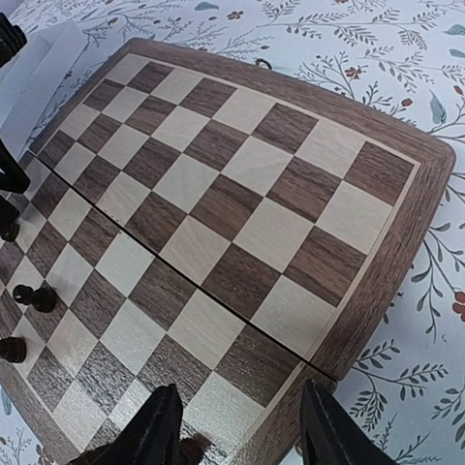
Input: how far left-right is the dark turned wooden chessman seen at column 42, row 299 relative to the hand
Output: left: 11.6 centimeters
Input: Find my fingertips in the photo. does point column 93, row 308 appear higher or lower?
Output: higher
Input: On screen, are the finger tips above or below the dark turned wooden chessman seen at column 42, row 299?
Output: below
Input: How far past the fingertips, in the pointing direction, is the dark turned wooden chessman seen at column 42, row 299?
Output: 7.7 centimeters
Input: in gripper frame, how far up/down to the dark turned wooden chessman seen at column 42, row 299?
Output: down: 2.4 centimeters
